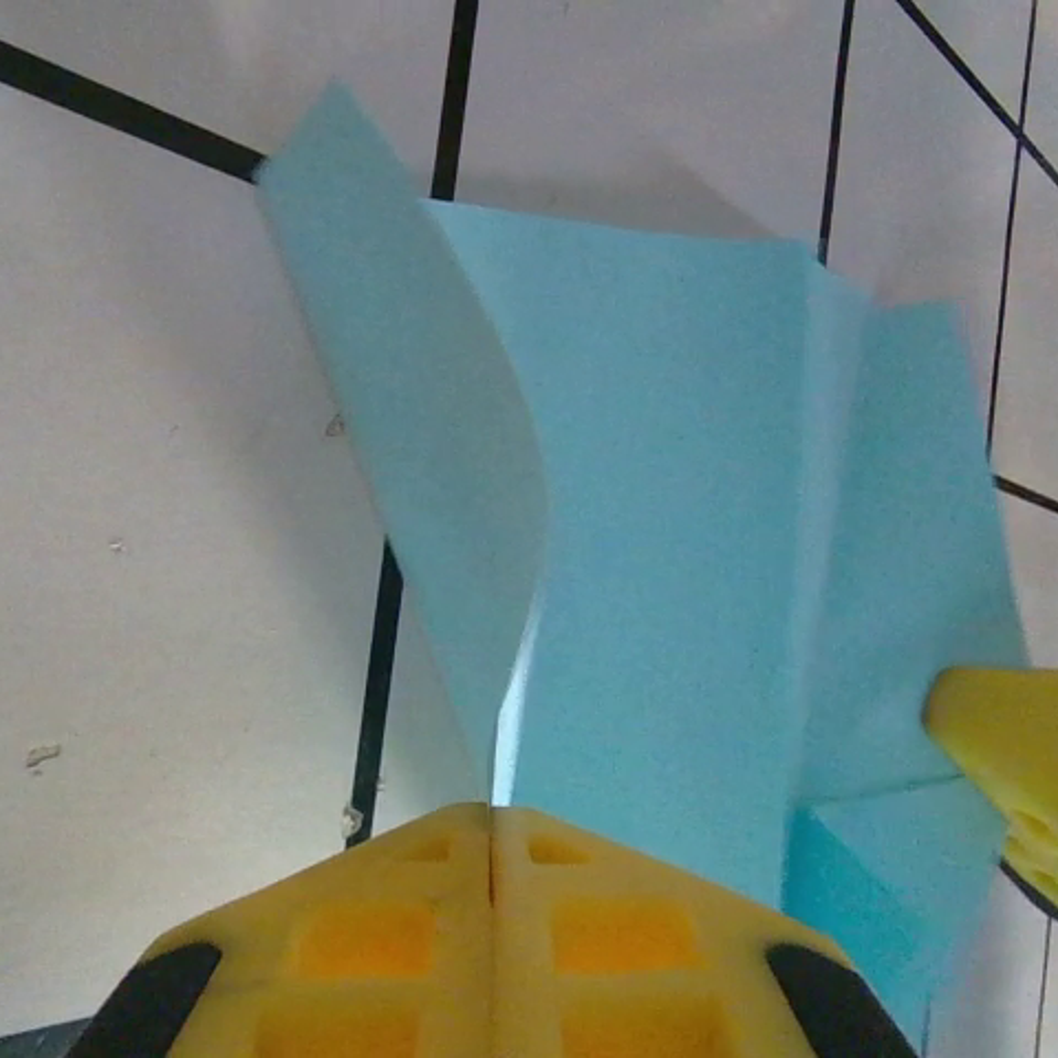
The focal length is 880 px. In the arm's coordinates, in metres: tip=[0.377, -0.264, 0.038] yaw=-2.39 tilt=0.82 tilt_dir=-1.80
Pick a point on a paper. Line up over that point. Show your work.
Paper: pixel (649, 552)
Going straight down, the gripper lands at: (338, 787)
Gap right in the picture ≈ 0.055 m
Gap up in the picture ≈ 0.029 m
Picture right, in the arm's axes = (cos(yaw), sin(yaw)) = (cos(-2.39), sin(-2.39)) = (-0.731, -0.683)
Picture up, in the arm's axes = (-sin(yaw), cos(yaw)) = (0.683, -0.731)
Move = gap right · picture right + gap up · picture up = 0.055 · (-0.731, -0.683) + 0.029 · (0.683, -0.731) = (-0.020, -0.059) m
Target = tip + move = (0.377, -0.264) + (-0.020, -0.059) = (0.357, -0.323) m
Distance to move = √((-0.020)² + (-0.059)²) = 0.062 m
Already lined up (within 0.02 m)? 0.062 ≥ 0.02, so no
